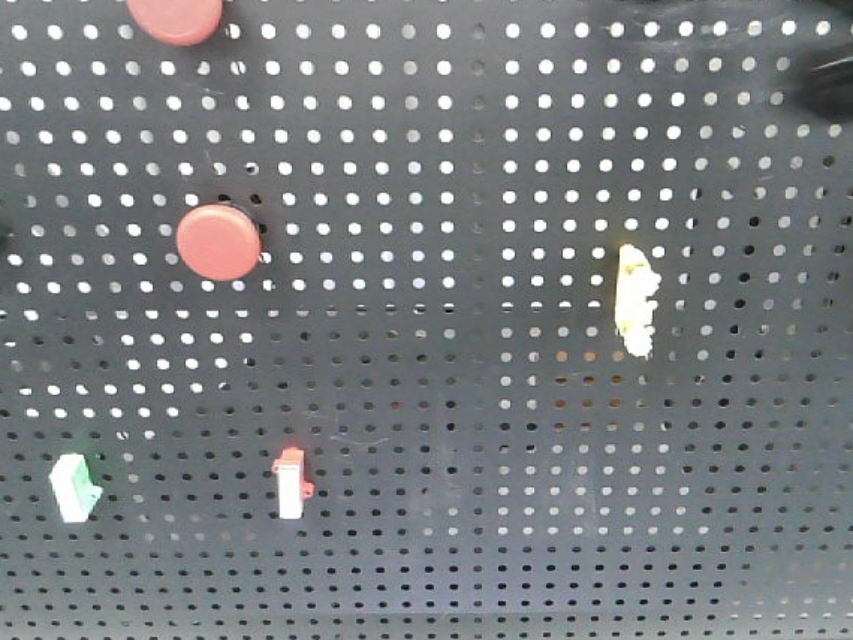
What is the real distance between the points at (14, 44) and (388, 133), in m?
0.171
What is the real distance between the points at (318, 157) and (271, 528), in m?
0.243
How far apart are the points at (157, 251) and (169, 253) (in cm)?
0.6
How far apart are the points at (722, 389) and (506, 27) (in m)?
0.235
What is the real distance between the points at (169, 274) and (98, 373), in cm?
7.8
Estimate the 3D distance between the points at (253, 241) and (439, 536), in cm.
22.7
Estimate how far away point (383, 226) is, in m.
0.376
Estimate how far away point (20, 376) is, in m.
0.410
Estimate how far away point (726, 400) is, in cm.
42.8
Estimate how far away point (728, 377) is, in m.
0.423
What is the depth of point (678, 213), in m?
0.376
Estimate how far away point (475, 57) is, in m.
0.341
